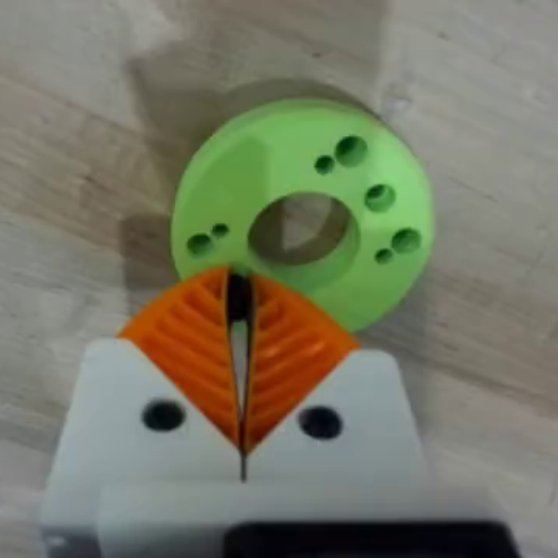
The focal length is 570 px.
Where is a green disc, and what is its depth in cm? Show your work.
Position in the image: (351, 185)
Opposite edges: (186, 165), (431, 243)
Size in pixels = sqrt((431 - 186)**2 + (243 - 165)**2) = 257 px
Actual size ~ 8.9 cm
Depth = focal length * actual size / size in pixels = 570 * 8.9 / 257 = 19.7 cm
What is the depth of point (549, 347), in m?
0.25
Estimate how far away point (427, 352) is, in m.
0.25
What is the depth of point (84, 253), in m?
0.22
